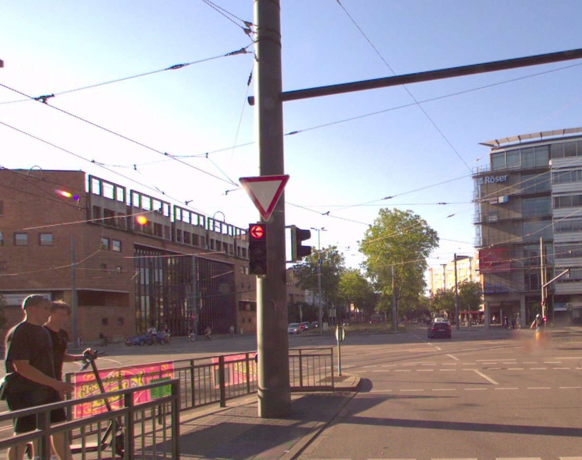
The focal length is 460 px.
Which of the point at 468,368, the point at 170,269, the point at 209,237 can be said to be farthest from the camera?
the point at 209,237

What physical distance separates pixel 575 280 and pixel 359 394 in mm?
54580

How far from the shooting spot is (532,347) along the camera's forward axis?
1993 centimetres

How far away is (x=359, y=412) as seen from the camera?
7390 millimetres

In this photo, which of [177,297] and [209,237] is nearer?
[177,297]

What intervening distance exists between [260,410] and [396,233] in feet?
200

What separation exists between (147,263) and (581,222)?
192ft

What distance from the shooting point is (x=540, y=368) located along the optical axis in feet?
38.9

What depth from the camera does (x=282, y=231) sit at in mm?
8134

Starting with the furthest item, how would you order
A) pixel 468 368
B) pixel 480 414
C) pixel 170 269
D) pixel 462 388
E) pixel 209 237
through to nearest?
pixel 209 237, pixel 170 269, pixel 468 368, pixel 462 388, pixel 480 414

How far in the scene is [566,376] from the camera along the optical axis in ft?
32.4

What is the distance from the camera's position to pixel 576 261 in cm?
5188

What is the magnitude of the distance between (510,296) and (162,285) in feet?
160

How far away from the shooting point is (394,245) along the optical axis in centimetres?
6739

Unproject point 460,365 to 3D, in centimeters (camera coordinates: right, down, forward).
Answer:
(540, 427, 1382)

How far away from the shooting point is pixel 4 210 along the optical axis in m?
64.6

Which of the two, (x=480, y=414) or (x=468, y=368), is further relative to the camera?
(x=468, y=368)

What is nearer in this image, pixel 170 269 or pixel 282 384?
pixel 282 384

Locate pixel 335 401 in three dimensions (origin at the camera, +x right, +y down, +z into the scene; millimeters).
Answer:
(788, 3180, 8497)

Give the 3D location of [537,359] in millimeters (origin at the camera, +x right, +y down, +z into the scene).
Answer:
(8591, 4369, 14291)

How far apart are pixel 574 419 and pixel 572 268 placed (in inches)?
2209

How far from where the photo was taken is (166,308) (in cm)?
7140

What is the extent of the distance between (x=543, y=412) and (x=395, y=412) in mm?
2470
